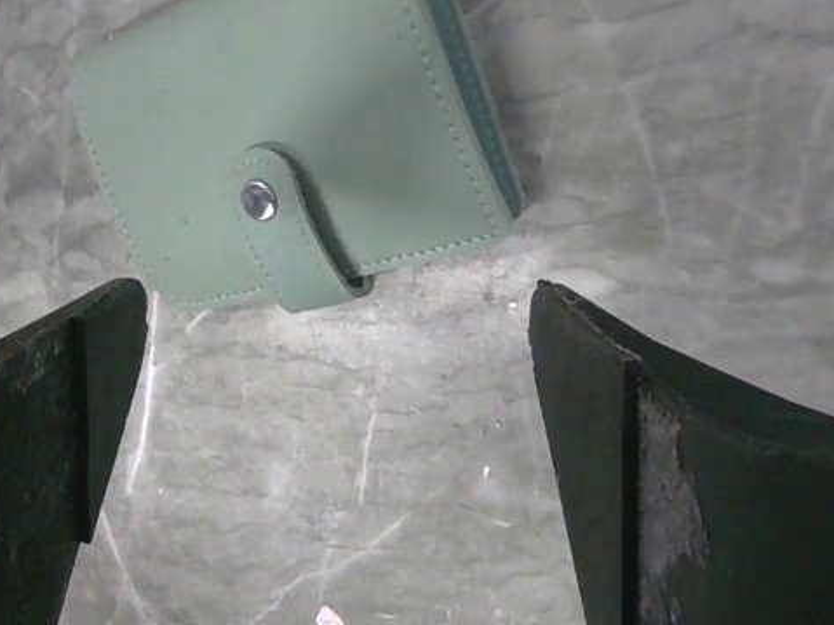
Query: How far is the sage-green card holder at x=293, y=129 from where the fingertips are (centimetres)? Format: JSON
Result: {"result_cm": 4.3}
